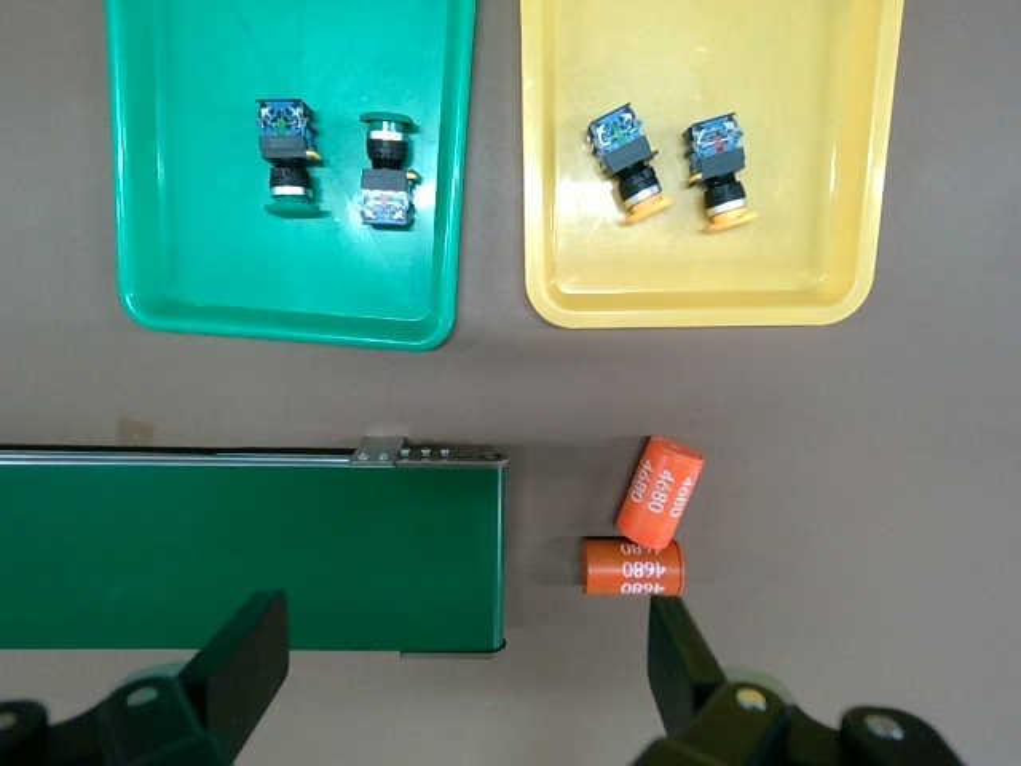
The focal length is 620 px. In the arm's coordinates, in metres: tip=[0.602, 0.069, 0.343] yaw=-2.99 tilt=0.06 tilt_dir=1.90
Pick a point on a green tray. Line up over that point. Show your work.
Green tray: at (217, 267)
Spot straight below the gripper: (492, 387)
Error right in the picture: about -0.215 m
Error up in the picture: about 0.099 m
Picture right, in the arm's axes = (cos(yaw), sin(yaw)) = (cos(-2.99), sin(-2.99)) = (-0.989, -0.151)
Picture up, in the arm's axes = (-sin(yaw), cos(yaw)) = (0.151, -0.989)
Move = error right * picture right + error up * picture up = -0.215 * (-0.989, -0.151) + 0.099 * (0.151, -0.989) = (0.228, -0.065) m
Goal = tip + move = (0.602, 0.069) + (0.228, -0.065) = (0.830, 0.004) m
Distance to move = sqrt(0.228^2 + (-0.065)^2) = 0.237 m
Lined up before moving (within 0.02 m)? 0.237 >= 0.02, so no
